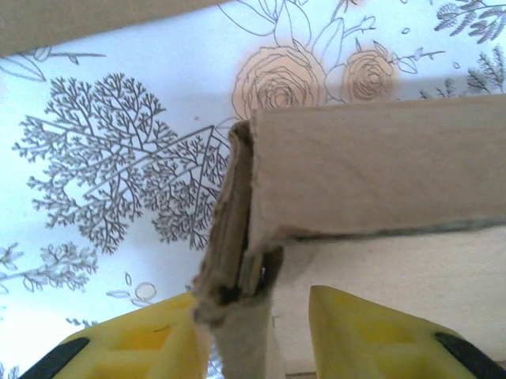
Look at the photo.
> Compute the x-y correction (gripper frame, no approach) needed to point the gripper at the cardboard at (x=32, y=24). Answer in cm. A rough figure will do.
It's 6 cm to the left and 8 cm up.
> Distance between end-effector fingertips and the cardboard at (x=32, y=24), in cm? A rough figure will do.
It's 10 cm.
